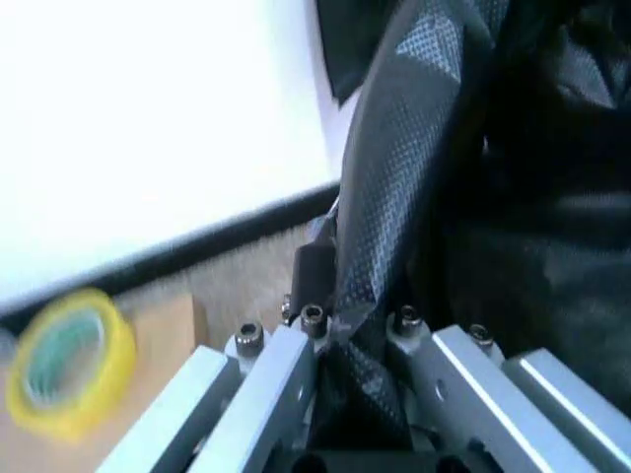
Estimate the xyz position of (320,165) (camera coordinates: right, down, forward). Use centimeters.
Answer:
(1.2, -8.7, 50.7)

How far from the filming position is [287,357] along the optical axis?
0.078 m

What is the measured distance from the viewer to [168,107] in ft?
1.238

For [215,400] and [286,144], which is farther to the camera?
[286,144]

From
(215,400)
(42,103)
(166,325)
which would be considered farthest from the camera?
(166,325)

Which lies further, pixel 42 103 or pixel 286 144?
pixel 286 144

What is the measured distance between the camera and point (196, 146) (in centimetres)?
41.8

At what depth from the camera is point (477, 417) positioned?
6.6cm

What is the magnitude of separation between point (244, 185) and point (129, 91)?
6.86 inches

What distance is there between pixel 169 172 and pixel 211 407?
0.403 metres

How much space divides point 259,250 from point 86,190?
250 millimetres

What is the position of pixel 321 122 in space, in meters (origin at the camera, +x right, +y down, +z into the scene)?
(0.012, -0.126, 0.463)

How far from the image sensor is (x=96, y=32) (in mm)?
313

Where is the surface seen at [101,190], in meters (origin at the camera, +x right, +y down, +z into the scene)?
(-0.274, -0.046, 0.408)

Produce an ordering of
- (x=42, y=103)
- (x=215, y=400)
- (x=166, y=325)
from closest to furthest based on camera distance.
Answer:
1. (x=215, y=400)
2. (x=42, y=103)
3. (x=166, y=325)

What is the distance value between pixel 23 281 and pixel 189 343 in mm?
261

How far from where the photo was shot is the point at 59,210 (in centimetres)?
40.5

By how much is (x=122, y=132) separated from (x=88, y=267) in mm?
190

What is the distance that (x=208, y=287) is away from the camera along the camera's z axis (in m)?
0.513

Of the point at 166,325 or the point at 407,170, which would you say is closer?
the point at 407,170

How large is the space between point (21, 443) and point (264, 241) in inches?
13.75

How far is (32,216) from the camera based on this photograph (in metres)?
0.397

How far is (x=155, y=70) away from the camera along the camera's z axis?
350 millimetres
